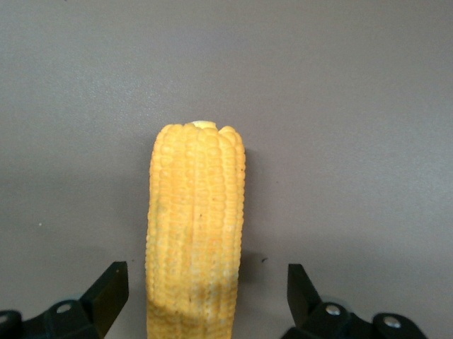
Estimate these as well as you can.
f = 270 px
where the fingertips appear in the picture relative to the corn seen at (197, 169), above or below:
below
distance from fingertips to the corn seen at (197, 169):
7.0cm
